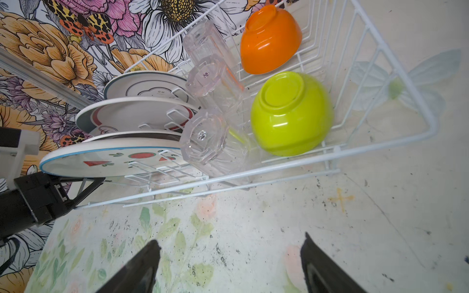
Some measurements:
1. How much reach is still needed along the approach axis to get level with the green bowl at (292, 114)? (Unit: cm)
about 10.7 centimetres
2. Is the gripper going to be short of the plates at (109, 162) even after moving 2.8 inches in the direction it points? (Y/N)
Y
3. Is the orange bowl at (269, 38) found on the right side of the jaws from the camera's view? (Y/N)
Y
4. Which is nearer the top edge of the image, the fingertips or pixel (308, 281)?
the fingertips
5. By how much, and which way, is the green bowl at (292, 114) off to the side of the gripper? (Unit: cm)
right 6.7 centimetres
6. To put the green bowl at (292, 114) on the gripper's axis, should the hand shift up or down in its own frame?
up
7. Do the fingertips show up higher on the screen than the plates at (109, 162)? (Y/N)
N
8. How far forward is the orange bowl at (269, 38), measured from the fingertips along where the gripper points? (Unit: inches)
about 9.6 inches
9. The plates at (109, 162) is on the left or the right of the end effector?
left
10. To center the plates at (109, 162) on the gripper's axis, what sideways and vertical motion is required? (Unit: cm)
left 16.5 centimetres; down 2.3 centimetres
